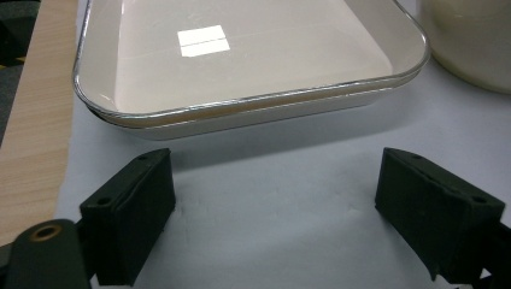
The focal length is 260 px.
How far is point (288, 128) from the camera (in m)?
0.119
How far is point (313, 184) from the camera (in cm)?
10.4
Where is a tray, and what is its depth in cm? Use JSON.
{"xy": [192, 68], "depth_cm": 13.3}
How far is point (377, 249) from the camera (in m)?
0.091
